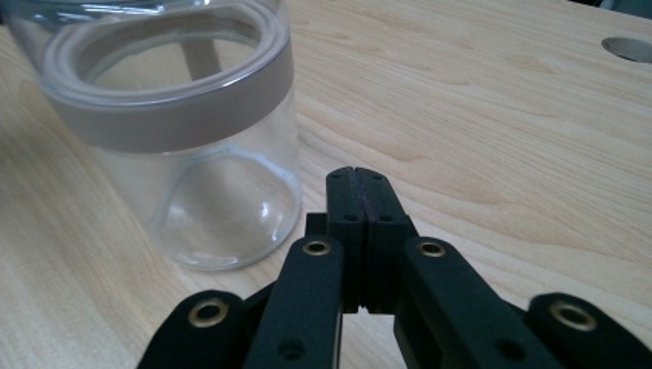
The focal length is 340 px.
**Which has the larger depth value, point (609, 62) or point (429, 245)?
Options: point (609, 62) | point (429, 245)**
point (609, 62)

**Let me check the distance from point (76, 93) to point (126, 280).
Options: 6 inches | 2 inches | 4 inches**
4 inches

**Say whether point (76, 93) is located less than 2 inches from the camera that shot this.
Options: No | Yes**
No

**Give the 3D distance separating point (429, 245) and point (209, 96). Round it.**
3 inches

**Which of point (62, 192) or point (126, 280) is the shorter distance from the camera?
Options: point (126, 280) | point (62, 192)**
point (126, 280)

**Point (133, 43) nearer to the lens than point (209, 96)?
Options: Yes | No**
No

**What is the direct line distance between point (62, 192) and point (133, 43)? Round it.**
4 inches

